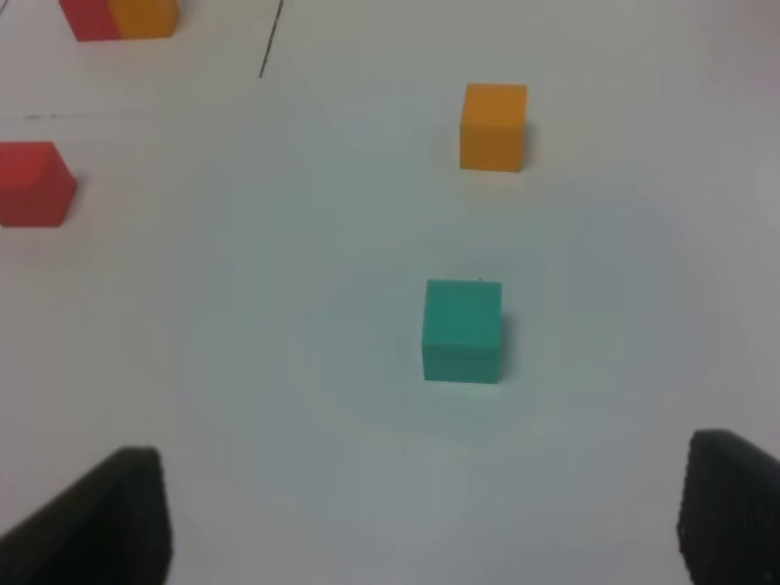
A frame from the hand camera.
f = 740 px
Query: If the gripper drifted off the red block seen at (35, 183) and ended up over the green block seen at (462, 330), which way did it drift, right or left?
Result: Right
Query: If the green block seen at (462, 330) stays put and the red block seen at (35, 183) is nudged sideways toward it, is the red block seen at (35, 183) nudged right or left?
Result: Right
Query: If the robot's leftward approach in the camera view was meant to end in line with the orange block seen at (494, 126), which error did it make, stopped short or overshot?
Result: Overshot
Query: If I draw an arrow from the gripper to the orange block seen at (494, 126), does it point right or left?
Result: Right
